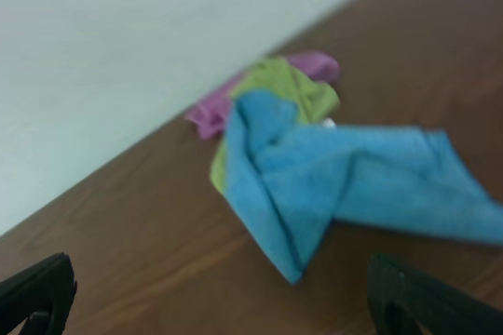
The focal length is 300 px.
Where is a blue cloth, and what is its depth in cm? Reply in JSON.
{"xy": [382, 177], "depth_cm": 26.6}
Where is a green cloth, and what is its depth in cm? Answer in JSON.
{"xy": [272, 75], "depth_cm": 36.9}
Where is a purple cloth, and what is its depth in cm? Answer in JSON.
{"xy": [316, 64], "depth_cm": 40.7}
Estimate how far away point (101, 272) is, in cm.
38.9
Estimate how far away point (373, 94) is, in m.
0.36
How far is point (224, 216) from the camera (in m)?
0.35
